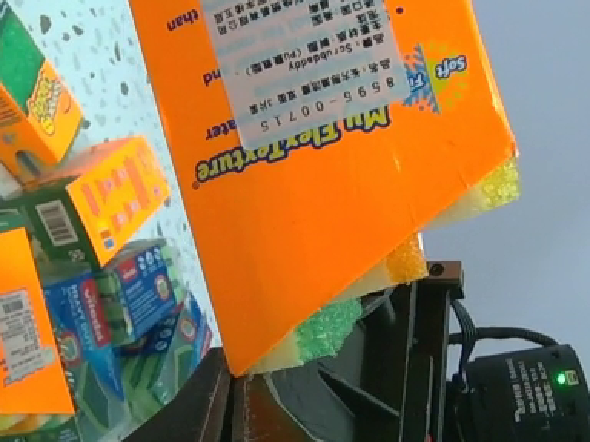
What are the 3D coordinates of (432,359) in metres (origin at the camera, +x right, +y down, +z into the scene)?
(0.052, 0.052, 0.224)

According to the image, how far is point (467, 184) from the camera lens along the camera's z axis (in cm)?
11.5

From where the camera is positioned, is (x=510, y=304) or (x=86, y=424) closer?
(x=86, y=424)

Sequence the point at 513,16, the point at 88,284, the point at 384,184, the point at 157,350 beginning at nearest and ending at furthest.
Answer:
1. the point at 384,184
2. the point at 88,284
3. the point at 157,350
4. the point at 513,16

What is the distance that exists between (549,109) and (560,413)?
67.4 cm

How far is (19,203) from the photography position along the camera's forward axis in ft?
1.49

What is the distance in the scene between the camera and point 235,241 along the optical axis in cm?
11.9

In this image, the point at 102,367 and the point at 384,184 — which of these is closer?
the point at 384,184

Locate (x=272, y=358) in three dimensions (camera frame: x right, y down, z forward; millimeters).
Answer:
(-5, 28, 120)

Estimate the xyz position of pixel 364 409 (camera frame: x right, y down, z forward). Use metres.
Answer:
(0.024, 0.064, 0.202)

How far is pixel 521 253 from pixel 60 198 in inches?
24.59

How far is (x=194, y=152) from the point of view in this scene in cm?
12.1

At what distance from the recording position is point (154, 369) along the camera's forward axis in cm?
53.0

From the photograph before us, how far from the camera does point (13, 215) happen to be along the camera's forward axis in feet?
1.22

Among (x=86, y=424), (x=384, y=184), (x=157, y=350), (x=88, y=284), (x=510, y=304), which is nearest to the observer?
(x=384, y=184)

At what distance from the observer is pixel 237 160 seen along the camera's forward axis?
120 millimetres

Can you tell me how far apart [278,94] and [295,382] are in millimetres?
83

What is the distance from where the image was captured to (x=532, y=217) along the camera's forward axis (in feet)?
2.74

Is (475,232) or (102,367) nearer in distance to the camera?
(102,367)

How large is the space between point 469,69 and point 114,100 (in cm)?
62.4

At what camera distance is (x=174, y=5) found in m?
0.12

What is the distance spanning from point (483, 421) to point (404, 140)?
20.4 centimetres

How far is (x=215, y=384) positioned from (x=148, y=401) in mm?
432
